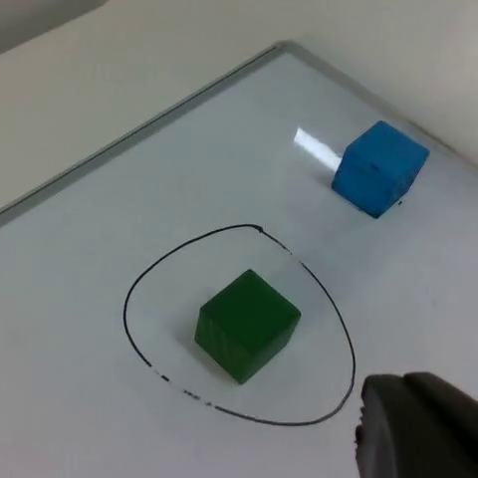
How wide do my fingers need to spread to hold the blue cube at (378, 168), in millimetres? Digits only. 64
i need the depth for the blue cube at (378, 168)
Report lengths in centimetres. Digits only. 48.8
